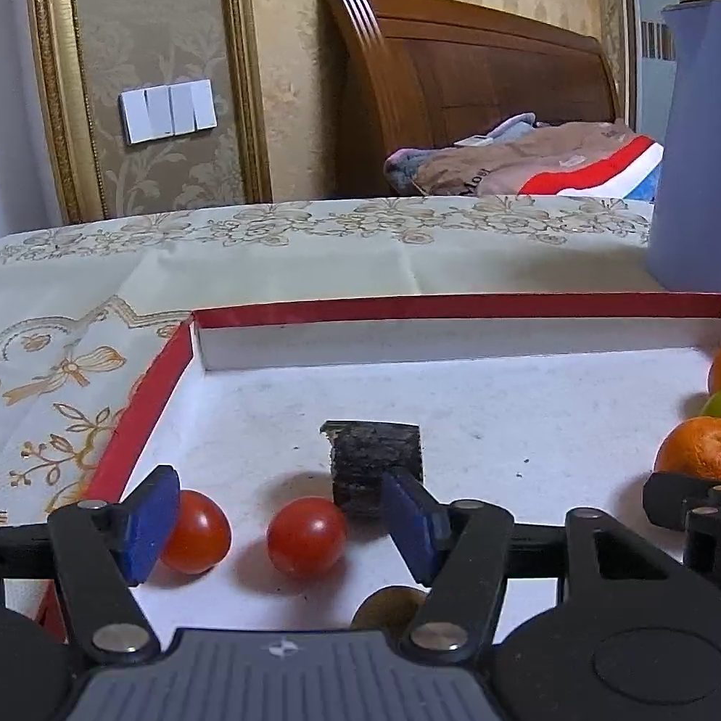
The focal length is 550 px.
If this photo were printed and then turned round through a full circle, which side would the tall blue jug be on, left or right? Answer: right
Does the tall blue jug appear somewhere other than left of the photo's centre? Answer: yes
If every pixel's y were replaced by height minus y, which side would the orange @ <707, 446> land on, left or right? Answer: right
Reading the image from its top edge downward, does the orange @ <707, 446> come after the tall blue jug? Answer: yes
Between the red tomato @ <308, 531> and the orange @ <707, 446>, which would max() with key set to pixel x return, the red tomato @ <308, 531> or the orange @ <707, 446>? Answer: the orange
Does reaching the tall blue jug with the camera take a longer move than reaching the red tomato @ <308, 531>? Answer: yes
